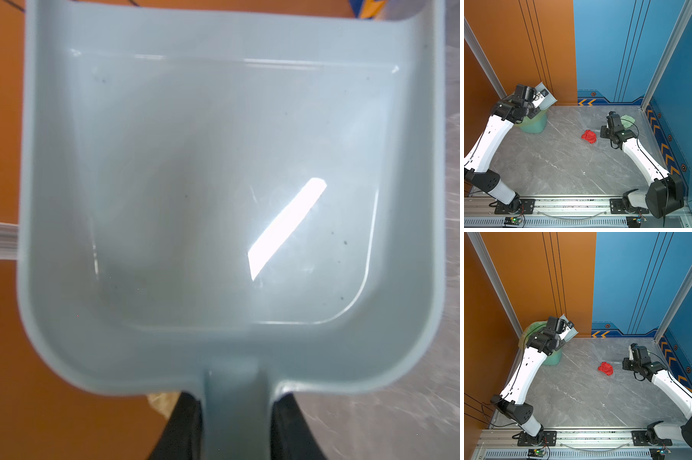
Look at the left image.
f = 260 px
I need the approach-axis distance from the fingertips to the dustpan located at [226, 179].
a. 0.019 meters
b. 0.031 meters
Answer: b. 0.031 meters
